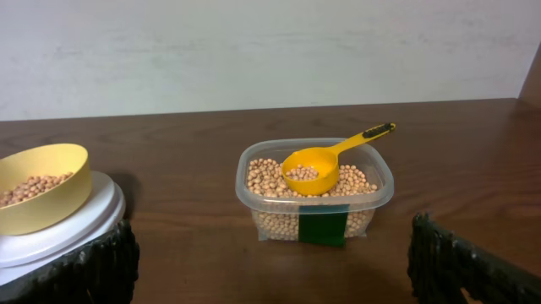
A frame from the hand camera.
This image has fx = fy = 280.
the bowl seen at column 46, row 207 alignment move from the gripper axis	left: 8.3 inches, down: 3.4 inches
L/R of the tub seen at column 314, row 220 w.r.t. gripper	right
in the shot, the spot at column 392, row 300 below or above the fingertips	below
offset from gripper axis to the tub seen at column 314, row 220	right: 1.8 inches, down: 4.1 inches
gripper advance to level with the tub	5.7 inches
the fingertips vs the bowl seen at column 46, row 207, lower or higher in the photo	lower
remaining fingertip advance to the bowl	5.5 inches
